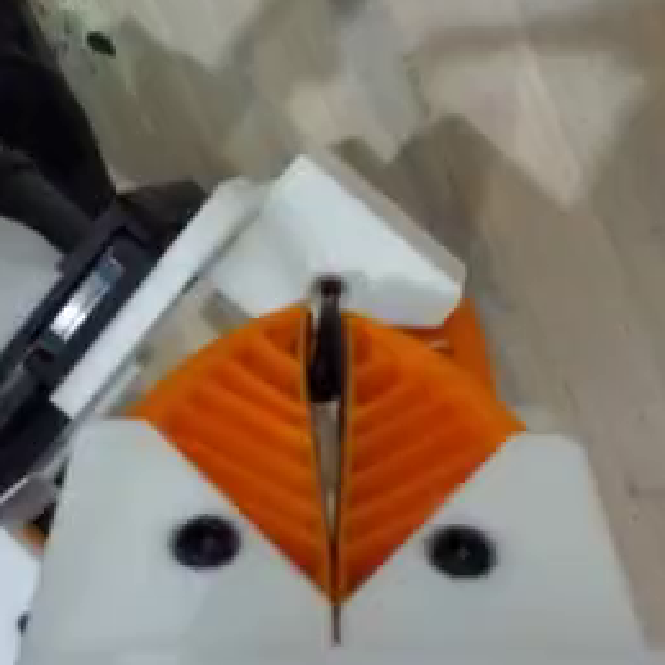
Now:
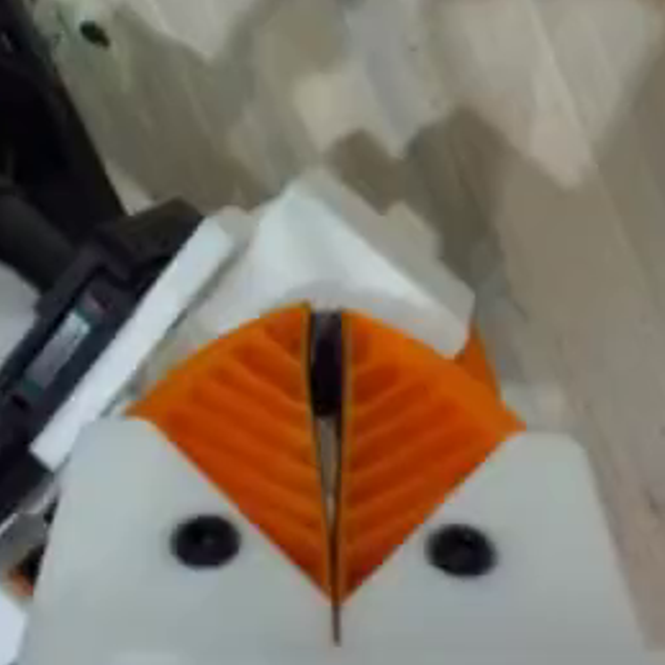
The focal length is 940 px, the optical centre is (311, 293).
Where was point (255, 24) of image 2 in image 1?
[256, 35]
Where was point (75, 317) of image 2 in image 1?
[97, 275]
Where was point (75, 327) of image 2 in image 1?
[97, 284]
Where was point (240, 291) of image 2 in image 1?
[252, 250]
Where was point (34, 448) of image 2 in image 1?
[54, 397]
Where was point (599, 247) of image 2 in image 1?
[581, 245]
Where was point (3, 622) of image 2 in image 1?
[18, 572]
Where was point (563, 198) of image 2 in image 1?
[549, 206]
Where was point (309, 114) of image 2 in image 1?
[305, 120]
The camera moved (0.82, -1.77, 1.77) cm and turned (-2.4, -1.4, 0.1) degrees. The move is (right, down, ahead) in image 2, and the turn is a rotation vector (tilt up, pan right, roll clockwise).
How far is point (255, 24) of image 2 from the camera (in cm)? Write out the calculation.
In image 1: (256, 35)
Lens distortion: small
Corrected for the turn = (256, 35) rotated by (2.4, 1.4, -0.1) degrees = (278, -7)
Disparity in y = -7 - 24 = -31 px
Pixels from centre = -7 - 293 = -300 px
Depth = (focal length * move down - pixels from centre * move ahead) / disparity = (940 * (-1.77) - (-300) * 1.77) / (-31) = (-1663.8 - (-531)) / (-31) = -1132.8 / (-31) = 36.5 cm
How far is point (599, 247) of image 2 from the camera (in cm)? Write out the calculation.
In image 1: (581, 245)
Lens distortion: small
Corrected for the turn = (581, 245) rotated by (2.4, 1.4, -0.1) degrees = (607, 204)
Disparity in y = 204 - 247 = -43 px
Pixels from centre = 204 - 293 = -89 px
Depth = (focal length * move down - pixels from centre * move ahead) / disparity = (940 * (-1.77) - (-89) * 1.77) / (-43) = (-1663.8 - (-157.53)) / (-43) = -1506.27 / (-43) = 35.0 cm
